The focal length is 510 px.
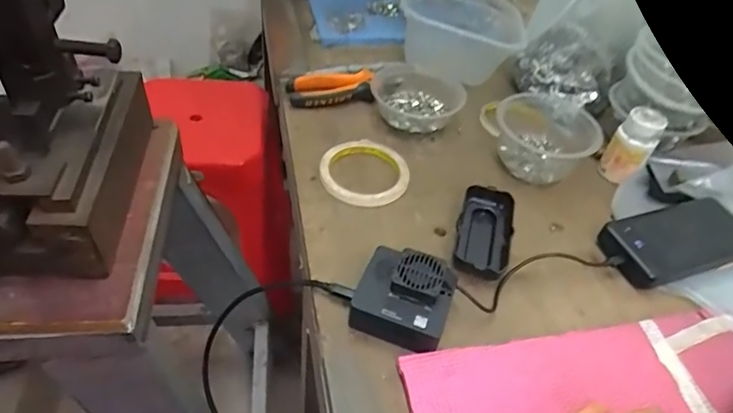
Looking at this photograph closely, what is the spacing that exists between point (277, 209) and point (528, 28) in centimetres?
61.5

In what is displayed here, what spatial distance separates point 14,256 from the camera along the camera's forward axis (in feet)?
1.47

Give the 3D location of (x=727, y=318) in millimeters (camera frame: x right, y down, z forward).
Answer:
(326, 101, 457)

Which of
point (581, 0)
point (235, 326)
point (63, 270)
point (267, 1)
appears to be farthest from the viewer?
point (235, 326)

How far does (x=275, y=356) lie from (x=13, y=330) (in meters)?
0.70

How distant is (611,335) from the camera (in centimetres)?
43.8

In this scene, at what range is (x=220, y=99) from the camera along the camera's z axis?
993 millimetres

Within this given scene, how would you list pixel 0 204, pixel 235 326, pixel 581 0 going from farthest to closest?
1. pixel 235 326
2. pixel 581 0
3. pixel 0 204

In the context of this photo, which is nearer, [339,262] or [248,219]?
[339,262]

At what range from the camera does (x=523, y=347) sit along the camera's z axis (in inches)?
16.51

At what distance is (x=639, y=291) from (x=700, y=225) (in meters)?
0.10

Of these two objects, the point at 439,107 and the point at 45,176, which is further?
the point at 439,107

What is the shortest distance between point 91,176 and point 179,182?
0.20 m

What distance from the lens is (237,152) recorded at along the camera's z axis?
1.12 m

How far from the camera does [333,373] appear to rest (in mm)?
400

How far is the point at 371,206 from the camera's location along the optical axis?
0.52m

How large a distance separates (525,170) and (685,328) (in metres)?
0.22

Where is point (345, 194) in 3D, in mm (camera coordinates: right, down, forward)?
(-22, -12, 527)

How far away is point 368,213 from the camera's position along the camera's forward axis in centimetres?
52.1

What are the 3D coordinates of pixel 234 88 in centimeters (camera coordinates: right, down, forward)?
(-27.3, -24.3, 104.0)

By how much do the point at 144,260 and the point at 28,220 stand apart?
0.11 m

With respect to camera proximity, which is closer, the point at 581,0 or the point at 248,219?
the point at 581,0

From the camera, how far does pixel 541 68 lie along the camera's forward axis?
662 mm
